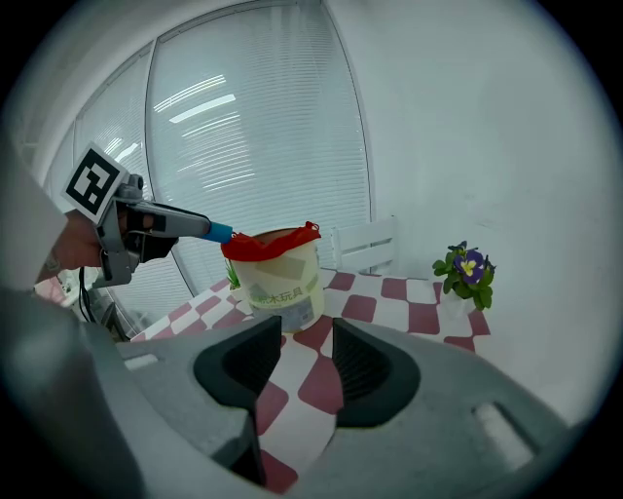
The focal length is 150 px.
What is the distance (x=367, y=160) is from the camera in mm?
600

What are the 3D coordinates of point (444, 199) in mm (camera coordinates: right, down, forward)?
(614, -214, 516)

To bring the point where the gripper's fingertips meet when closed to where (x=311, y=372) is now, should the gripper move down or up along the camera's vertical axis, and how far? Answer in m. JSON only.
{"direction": "down", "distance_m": 0.155}

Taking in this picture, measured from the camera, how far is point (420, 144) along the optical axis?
551mm

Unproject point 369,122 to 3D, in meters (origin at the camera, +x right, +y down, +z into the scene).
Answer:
(0.273, -0.566, 0.528)

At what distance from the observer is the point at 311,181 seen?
0.634 m

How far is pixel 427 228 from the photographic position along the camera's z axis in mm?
711

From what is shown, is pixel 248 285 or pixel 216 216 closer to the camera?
pixel 248 285

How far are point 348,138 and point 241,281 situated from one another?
0.716 metres

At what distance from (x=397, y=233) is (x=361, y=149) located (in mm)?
470

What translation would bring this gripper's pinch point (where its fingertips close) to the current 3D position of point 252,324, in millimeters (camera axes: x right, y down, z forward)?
(-32, 1, -16)

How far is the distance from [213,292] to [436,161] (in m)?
1.093

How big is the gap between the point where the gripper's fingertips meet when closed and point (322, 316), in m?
0.236

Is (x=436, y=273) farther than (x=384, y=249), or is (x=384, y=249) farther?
(x=384, y=249)

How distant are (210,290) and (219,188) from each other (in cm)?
45.1

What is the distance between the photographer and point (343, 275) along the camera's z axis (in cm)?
45.4

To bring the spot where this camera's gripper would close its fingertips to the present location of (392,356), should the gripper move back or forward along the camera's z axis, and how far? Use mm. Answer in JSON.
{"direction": "back", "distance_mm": 54}

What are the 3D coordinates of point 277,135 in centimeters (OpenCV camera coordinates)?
(-13.8, -48.1, 54.8)

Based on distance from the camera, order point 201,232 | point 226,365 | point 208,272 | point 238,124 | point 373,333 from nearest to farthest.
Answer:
point 226,365
point 373,333
point 201,232
point 238,124
point 208,272

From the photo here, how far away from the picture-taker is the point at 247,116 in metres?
0.497

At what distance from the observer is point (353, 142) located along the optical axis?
23.11 inches

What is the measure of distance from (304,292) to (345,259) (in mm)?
476

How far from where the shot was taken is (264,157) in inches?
22.62

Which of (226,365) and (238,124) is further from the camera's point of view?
(238,124)

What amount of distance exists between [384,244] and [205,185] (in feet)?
3.063

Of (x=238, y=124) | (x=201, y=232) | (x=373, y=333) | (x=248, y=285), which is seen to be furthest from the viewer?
(x=238, y=124)

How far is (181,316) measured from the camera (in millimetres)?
345
